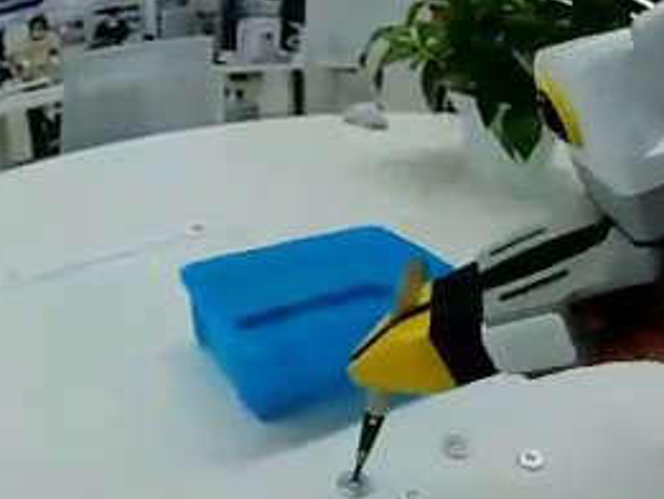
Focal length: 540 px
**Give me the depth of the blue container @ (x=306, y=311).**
Roughly 40.2 centimetres.

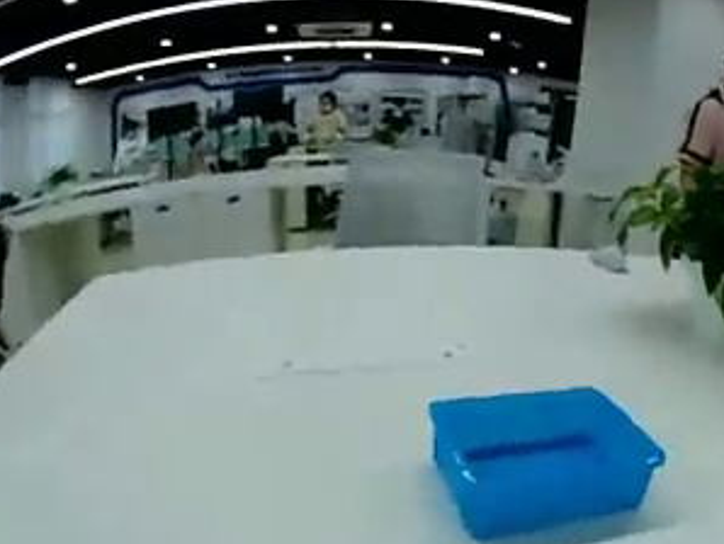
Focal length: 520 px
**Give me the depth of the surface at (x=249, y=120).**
Roughly 484.6 centimetres.

